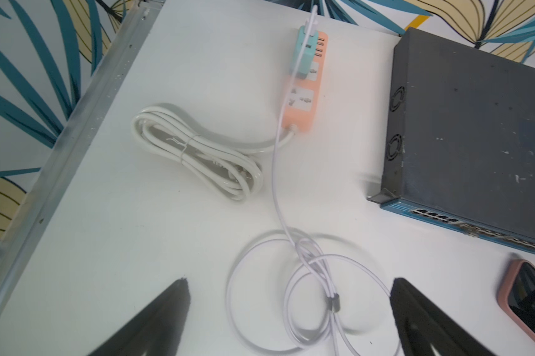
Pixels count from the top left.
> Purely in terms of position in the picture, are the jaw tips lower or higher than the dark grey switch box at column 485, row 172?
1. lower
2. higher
1. lower
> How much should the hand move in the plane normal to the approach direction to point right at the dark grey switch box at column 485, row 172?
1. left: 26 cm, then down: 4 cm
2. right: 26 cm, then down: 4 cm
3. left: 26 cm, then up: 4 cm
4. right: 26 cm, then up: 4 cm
2. right: 26 cm, then down: 4 cm
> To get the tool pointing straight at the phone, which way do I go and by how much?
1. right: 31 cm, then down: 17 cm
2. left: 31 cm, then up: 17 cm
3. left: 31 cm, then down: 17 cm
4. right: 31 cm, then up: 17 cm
1. right: 31 cm, then down: 17 cm
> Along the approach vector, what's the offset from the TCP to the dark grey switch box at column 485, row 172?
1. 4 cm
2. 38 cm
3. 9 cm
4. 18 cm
4. 18 cm
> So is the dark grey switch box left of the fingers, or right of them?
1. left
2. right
2. right
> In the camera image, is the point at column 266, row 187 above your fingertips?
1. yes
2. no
1. yes
